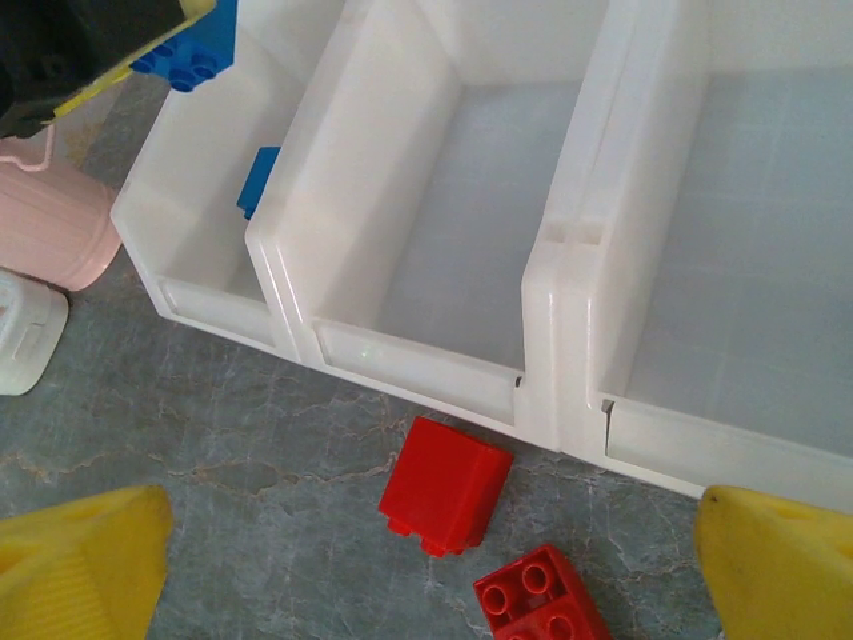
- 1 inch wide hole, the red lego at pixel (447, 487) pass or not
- no
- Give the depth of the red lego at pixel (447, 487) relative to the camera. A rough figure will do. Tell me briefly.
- Looks like 7 inches.
